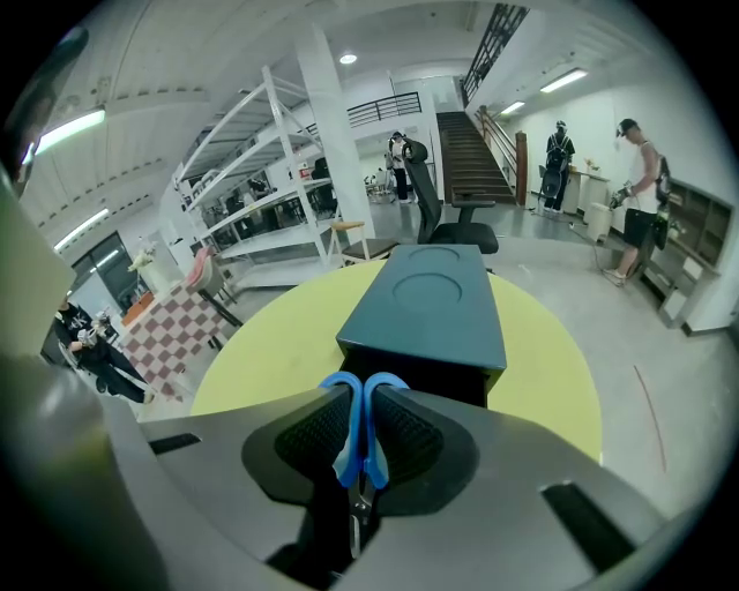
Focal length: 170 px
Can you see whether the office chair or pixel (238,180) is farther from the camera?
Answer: Pixel (238,180).
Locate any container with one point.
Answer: (435,303)
